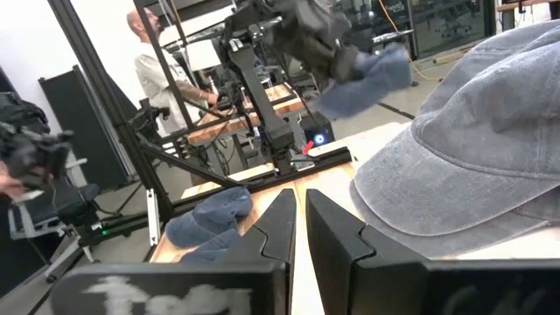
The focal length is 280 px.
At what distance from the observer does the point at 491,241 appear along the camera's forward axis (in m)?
0.218

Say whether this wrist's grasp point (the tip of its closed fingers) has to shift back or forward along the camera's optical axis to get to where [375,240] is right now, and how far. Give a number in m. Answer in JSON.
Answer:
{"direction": "back", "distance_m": 0.042}

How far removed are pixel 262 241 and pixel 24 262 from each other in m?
3.229

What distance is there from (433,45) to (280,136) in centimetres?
457.8

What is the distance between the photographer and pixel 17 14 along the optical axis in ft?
10.691

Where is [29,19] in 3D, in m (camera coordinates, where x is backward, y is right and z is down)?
(-3.315, -2.938, -1.619)

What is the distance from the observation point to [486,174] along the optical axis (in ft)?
0.709

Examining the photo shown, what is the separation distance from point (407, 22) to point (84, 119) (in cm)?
463.9

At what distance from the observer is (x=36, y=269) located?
94.77 inches

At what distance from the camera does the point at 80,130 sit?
353.1 cm

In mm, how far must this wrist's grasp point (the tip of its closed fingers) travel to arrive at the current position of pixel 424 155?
182

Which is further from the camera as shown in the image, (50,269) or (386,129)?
(50,269)

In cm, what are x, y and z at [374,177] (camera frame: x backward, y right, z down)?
(-27.0, 9.2, 1.9)

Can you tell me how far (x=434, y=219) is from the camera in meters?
0.228

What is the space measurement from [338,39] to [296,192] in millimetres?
382

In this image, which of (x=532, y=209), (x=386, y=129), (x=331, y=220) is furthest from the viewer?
(x=386, y=129)

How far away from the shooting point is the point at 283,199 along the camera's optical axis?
0.311 feet

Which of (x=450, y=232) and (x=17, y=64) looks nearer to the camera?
(x=450, y=232)

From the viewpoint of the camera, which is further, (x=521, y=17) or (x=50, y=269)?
(x=521, y=17)

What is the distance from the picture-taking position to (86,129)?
352.7 cm

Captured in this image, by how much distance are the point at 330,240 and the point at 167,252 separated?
0.677m

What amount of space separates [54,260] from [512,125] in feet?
10.863

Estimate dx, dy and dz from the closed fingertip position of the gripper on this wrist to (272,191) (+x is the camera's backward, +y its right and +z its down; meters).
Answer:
(-0.667, -0.027, 0.075)

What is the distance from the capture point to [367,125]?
314.5 cm

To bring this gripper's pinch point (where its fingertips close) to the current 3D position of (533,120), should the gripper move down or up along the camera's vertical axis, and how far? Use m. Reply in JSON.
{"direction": "up", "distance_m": 0.045}

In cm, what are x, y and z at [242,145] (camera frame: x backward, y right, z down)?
(-221.7, -27.9, -8.9)

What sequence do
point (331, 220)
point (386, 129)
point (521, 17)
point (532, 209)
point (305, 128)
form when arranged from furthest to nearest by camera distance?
point (521, 17) > point (305, 128) > point (386, 129) > point (532, 209) > point (331, 220)
